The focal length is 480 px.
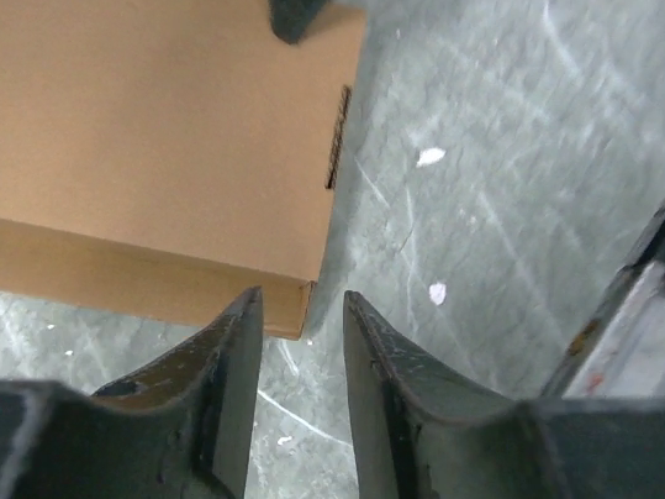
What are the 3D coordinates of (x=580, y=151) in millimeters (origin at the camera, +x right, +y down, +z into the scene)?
(138, -55, 273)

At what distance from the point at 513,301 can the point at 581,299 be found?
0.129 feet

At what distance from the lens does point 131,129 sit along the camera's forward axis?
19.6 centimetres

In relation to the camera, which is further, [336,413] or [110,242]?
[336,413]

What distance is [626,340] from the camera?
0.865 ft

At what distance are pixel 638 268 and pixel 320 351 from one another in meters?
0.182

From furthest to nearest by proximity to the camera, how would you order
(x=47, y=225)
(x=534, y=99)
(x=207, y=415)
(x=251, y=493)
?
(x=534, y=99) > (x=251, y=493) > (x=47, y=225) > (x=207, y=415)

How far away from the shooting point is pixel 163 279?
21.0 cm

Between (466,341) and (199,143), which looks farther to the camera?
(466,341)

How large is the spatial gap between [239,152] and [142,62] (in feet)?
0.187

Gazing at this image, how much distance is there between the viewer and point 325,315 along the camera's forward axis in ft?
0.770

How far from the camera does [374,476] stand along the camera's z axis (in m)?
0.096

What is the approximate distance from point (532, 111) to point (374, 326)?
0.206 metres

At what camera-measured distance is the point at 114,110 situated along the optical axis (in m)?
0.195

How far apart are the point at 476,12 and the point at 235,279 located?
0.200 meters

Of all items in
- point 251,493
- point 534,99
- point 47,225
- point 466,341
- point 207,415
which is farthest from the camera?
point 534,99

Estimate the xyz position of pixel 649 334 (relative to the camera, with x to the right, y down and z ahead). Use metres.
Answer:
(0.170, 0.045, 0.267)

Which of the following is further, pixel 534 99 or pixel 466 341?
pixel 534 99

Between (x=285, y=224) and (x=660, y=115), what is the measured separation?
23.5 centimetres

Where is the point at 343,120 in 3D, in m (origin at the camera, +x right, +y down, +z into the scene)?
(0.005, -0.058, 0.215)

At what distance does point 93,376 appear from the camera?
0.212 meters

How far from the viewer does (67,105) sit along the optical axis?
0.192m

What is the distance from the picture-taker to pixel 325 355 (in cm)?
23.3
